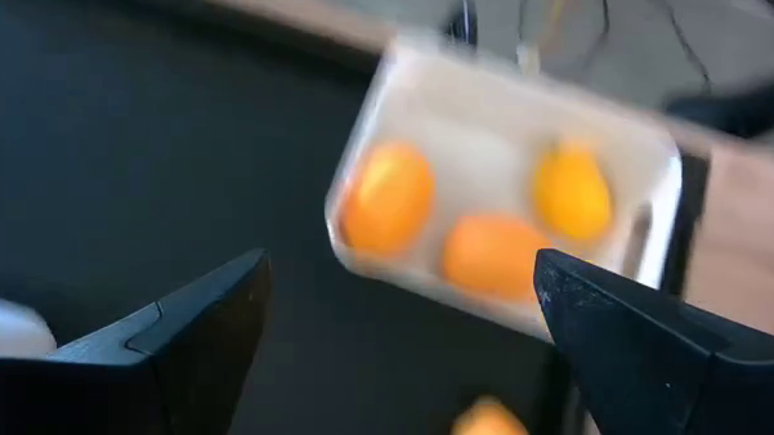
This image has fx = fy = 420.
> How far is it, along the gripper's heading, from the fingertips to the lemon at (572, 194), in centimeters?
around 18.0 centimeters
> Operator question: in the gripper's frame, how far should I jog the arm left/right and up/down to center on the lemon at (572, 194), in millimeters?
127 millimeters to the right / 41 millimeters down
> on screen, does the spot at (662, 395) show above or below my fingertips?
below
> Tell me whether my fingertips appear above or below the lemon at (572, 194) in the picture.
below
